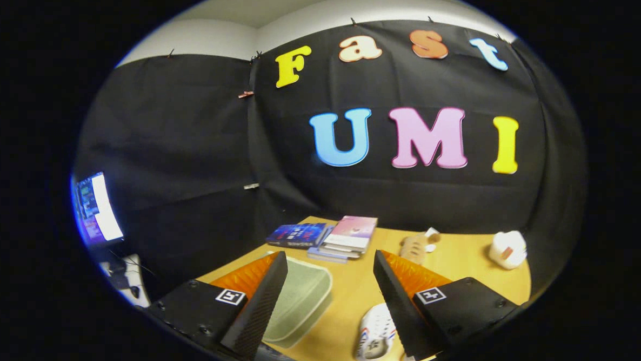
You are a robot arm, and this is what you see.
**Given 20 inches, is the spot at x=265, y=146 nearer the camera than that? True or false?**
False

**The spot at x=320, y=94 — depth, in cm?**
93.6 centimetres

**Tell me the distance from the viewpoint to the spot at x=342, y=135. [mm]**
924 millimetres

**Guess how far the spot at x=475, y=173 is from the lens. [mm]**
601 millimetres

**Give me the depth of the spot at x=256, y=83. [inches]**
46.8 inches

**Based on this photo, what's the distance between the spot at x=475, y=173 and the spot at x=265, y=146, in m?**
1.334 metres

